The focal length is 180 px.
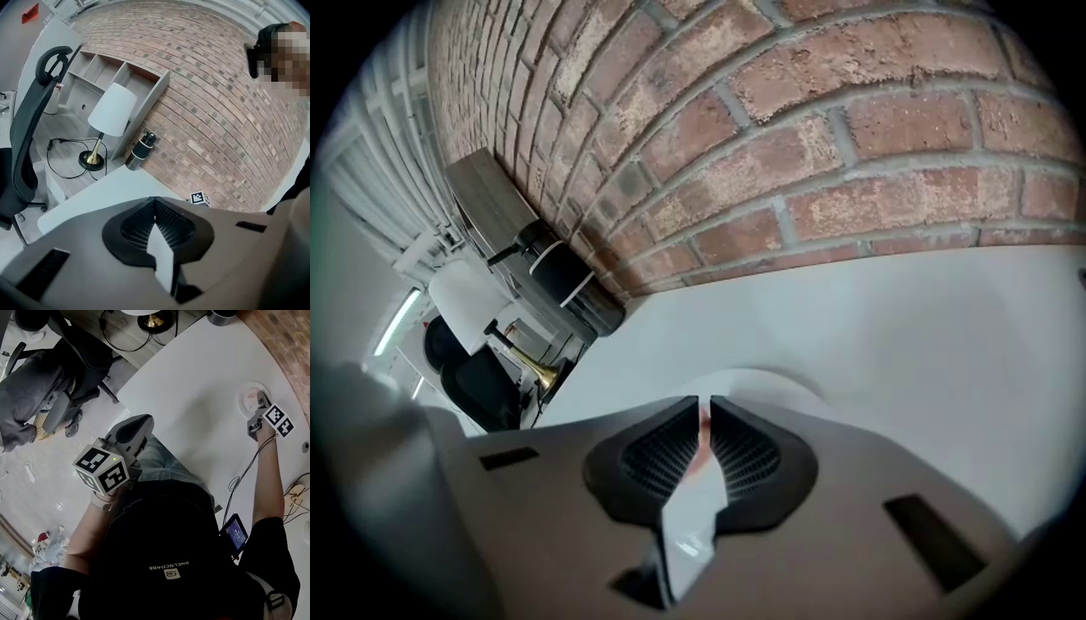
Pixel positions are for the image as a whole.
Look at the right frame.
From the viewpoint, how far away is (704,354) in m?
0.18

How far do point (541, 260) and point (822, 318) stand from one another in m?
0.39

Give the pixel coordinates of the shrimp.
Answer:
(703, 431)

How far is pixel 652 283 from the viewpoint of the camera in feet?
1.13

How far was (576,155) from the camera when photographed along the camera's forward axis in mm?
187

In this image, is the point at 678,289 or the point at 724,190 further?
the point at 678,289

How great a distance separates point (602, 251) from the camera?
0.34m

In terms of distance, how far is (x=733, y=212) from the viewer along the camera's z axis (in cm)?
17.6

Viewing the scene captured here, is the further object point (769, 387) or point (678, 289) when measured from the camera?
point (678, 289)

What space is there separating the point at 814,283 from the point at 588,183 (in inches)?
13.17

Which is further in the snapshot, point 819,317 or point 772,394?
point 819,317

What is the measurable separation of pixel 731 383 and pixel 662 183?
216 millimetres

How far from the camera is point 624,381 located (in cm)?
21.9

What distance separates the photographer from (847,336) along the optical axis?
4.49 inches

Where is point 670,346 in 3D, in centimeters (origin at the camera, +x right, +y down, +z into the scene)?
(-3.9, 4.6, 22.0)

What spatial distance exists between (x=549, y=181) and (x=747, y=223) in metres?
0.38

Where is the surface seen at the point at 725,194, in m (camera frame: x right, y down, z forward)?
(0.025, -0.115, 0.164)

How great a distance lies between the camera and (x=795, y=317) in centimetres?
15.2
